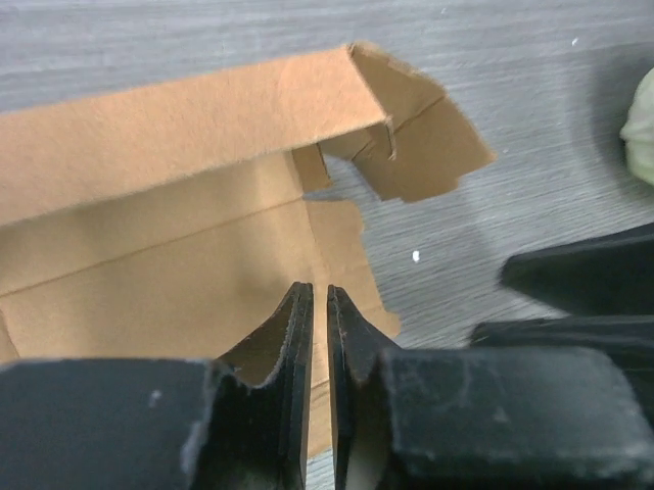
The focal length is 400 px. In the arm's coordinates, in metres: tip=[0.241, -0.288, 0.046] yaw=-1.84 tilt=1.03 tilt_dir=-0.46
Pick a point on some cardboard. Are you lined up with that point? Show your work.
Cardboard: pixel (159, 229)
Spot straight below the gripper: (298, 296)
Gap right in the image ≈ -0.058 m
Gap up in the image ≈ 0.027 m
Image right, in the arm's axes = (cos(yaw), sin(yaw)) = (cos(-1.84), sin(-1.84)) = (-0.266, -0.964)
Image up, in the arm's axes = (-sin(yaw), cos(yaw)) = (0.964, -0.266)
Move = gap right * image right + gap up * image up = -0.058 * (-0.266, -0.964) + 0.027 * (0.964, -0.266) = (0.041, 0.049) m
Target = tip + move = (0.241, -0.288) + (0.041, 0.049) = (0.282, -0.239) m
Distance to move = sqrt(0.041^2 + 0.049^2) = 0.064 m
Lined up (within 0.02 m)? 0.064 >= 0.02, so no
